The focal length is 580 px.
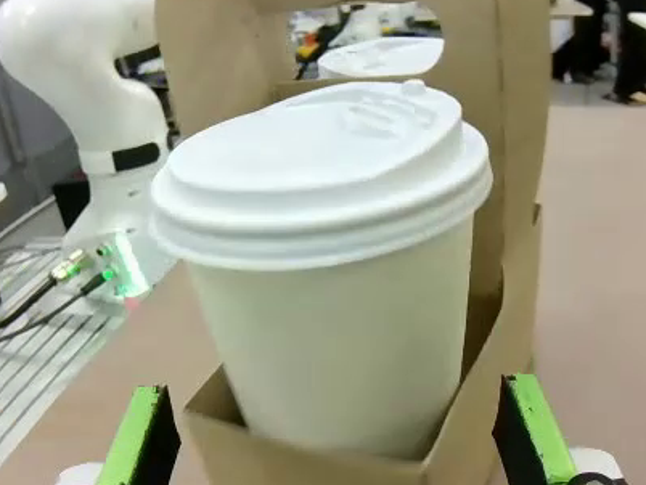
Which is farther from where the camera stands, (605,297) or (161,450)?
(605,297)

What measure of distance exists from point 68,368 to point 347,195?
1.913ft

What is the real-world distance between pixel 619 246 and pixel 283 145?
352mm

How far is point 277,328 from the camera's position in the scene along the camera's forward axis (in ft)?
0.446

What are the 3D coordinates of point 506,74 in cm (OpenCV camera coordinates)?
(6.1, -5.6, 18.3)

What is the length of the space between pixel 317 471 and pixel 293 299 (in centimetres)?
6.3

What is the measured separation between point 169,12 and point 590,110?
69.3cm

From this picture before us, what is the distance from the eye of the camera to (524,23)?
181 mm

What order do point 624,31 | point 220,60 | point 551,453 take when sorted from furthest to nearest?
point 624,31 → point 220,60 → point 551,453

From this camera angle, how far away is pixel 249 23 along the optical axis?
195mm

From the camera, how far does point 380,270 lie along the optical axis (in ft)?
0.415

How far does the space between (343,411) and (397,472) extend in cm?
2.3

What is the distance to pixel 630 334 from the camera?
312 mm

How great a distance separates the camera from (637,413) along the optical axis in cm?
25.8

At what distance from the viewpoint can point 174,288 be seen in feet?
1.461

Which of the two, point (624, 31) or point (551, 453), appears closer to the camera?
point (551, 453)

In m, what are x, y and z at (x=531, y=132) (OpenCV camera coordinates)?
(0.076, -0.040, 0.202)

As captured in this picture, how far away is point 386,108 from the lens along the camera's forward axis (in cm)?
15.2

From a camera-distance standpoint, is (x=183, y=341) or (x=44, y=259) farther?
(x=44, y=259)

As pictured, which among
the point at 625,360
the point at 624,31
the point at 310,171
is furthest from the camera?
the point at 624,31

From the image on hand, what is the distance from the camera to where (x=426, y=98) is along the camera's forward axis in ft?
0.503

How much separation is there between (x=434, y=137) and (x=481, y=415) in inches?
4.73

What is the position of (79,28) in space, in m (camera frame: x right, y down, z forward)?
(-0.257, -0.228, 0.555)
